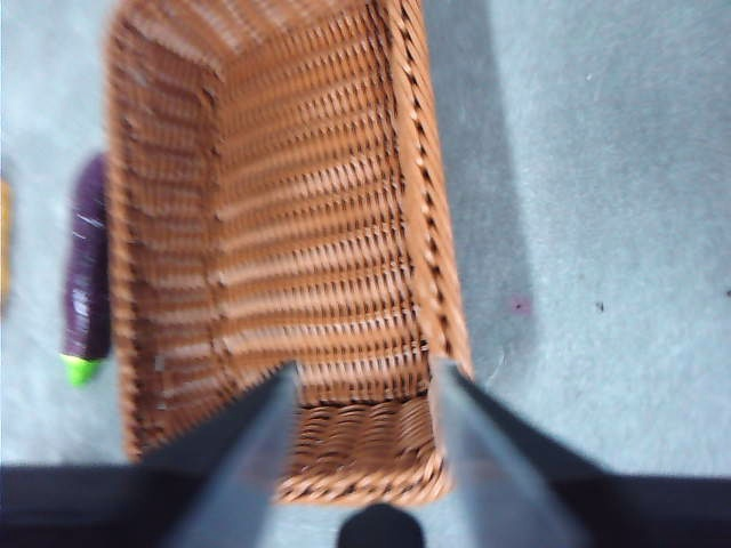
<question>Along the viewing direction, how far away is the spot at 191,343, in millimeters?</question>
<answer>289</answer>
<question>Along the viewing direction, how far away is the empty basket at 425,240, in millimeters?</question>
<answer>209</answer>
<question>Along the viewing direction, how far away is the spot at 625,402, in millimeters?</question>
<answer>242</answer>
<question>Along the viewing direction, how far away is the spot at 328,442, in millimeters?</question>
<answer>87</answer>
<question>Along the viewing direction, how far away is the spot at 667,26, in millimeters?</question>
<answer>245</answer>
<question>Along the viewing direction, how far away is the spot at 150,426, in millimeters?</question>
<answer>255</answer>
